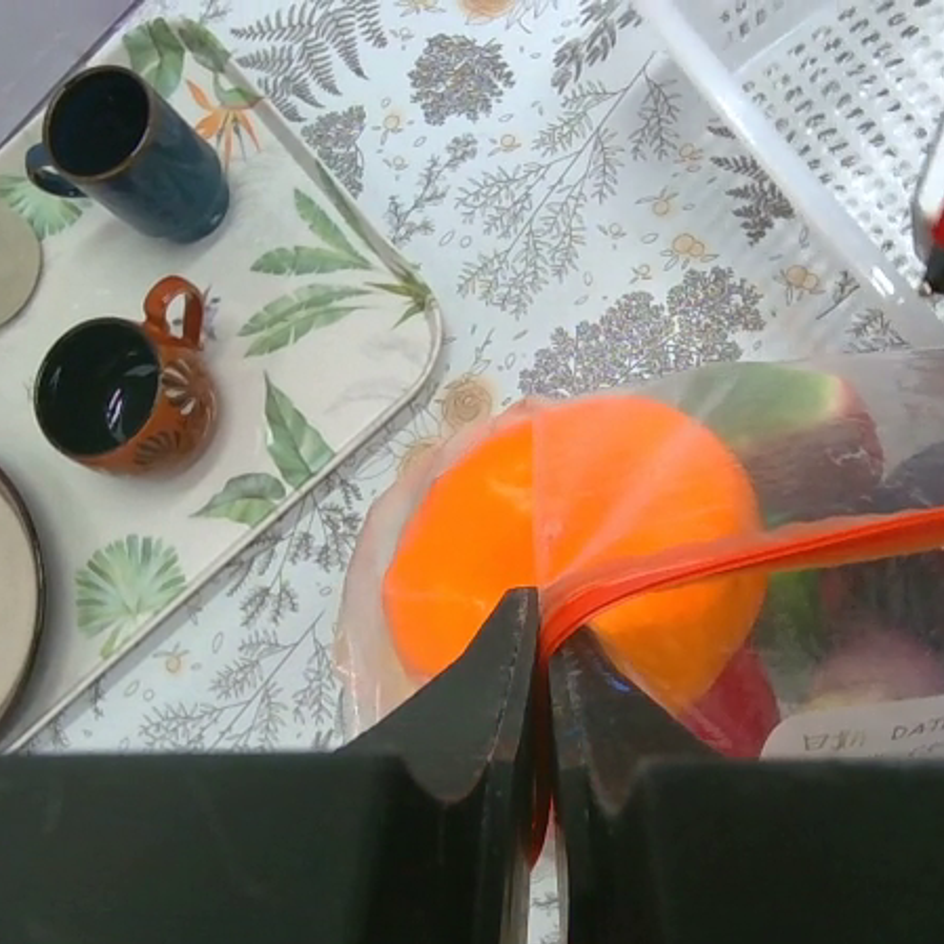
The breadth of the small red-brown mug is about 3.3 inches.
The camera is separated from the orange ball by 6.2 inches.
